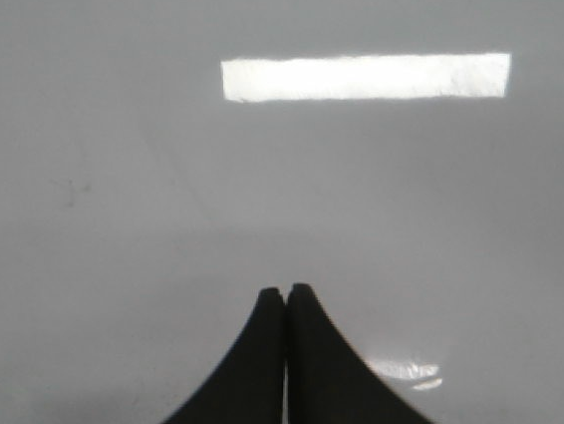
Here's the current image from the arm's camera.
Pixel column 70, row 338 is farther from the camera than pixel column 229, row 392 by 11.1 centimeters.
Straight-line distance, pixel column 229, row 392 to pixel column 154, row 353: 11.7 centimeters.
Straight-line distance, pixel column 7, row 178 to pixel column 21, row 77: 4.5 centimeters.
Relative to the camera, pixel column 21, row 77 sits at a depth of 21.0 centimeters.
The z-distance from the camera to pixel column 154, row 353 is 18.2 centimeters.
